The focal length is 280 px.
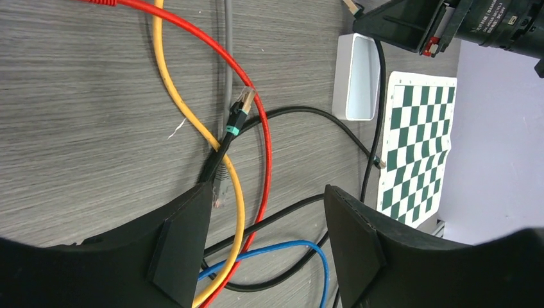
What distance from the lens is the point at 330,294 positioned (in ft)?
1.438

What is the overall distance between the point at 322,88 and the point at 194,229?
26.6cm

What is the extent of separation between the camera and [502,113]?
617 mm

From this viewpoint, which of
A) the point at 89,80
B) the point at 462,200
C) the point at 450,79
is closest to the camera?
the point at 89,80

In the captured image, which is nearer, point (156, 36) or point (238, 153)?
point (156, 36)

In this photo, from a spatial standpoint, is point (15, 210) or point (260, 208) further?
point (260, 208)

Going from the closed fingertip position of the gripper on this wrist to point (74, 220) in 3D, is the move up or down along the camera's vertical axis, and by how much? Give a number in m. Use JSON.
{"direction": "down", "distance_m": 0.028}

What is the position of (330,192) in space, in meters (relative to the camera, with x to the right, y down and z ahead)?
(0.028, 0.018, 0.135)

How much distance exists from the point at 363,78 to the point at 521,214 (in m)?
0.589

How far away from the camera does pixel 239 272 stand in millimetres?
303

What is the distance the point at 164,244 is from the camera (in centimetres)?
8.4

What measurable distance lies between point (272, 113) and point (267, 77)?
36mm

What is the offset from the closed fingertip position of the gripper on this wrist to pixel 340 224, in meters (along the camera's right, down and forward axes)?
(0.032, 0.010, -0.035)

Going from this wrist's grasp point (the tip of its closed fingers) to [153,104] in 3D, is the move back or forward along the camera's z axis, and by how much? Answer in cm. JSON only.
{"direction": "forward", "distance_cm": 6.4}

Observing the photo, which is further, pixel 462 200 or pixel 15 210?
pixel 462 200

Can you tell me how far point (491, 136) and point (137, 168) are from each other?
29.60 inches

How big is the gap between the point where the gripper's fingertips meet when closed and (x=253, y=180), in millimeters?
144

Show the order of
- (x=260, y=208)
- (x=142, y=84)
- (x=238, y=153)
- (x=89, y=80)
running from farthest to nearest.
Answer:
(x=260, y=208)
(x=238, y=153)
(x=142, y=84)
(x=89, y=80)

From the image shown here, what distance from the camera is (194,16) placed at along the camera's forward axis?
0.222 m

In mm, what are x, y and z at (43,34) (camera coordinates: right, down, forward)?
(-137, -72, 165)

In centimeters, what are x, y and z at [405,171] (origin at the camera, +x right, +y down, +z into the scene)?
(26.1, 3.3, 54.0)

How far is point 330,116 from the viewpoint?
1.150 ft

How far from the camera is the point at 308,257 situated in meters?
0.374

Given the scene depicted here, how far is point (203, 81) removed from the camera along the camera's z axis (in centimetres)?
23.7

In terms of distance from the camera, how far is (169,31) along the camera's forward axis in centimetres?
21.1

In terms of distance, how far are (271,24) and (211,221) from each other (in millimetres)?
201

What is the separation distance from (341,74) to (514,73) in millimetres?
499
